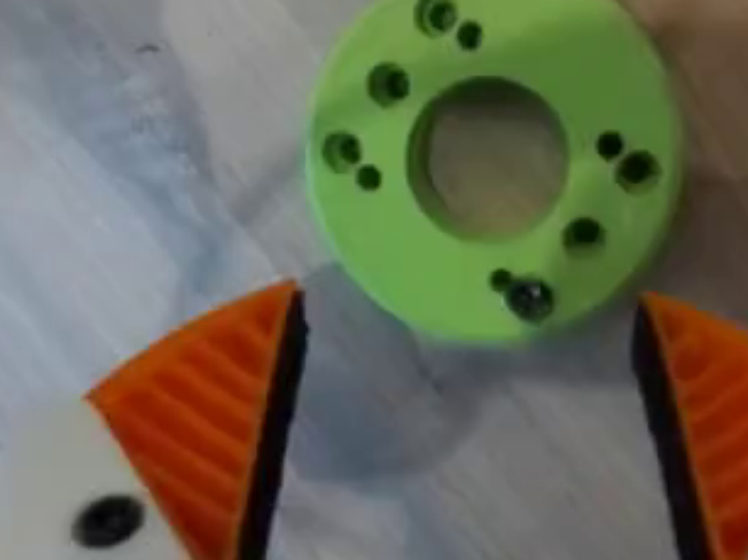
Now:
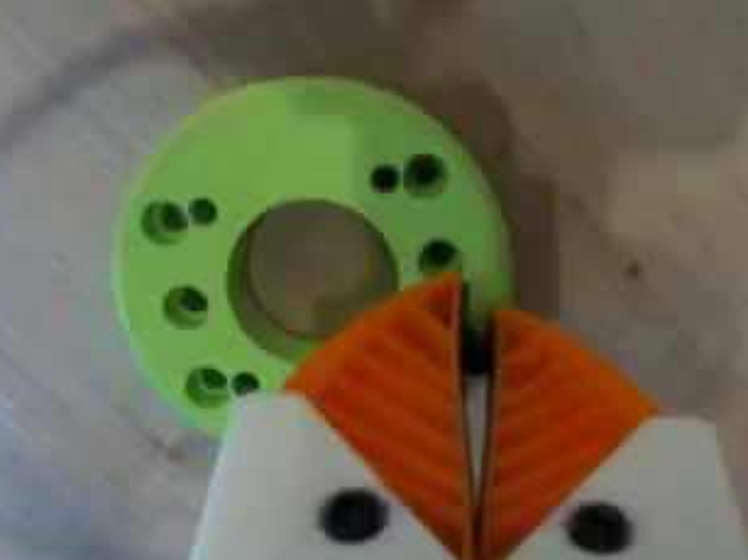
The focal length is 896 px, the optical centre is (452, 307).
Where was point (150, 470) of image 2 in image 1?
[414, 398]
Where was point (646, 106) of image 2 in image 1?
out of view
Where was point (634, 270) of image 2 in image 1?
out of view
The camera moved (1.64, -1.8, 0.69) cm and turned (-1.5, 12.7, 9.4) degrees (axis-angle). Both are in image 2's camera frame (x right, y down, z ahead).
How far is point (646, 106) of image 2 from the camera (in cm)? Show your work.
Same point in image 1: out of view, so can't triangulate
Depth by eye ≈ 21.3 cm
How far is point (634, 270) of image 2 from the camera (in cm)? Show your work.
Same point in image 1: out of view, so can't triangulate
Depth by eye ≈ 22.5 cm
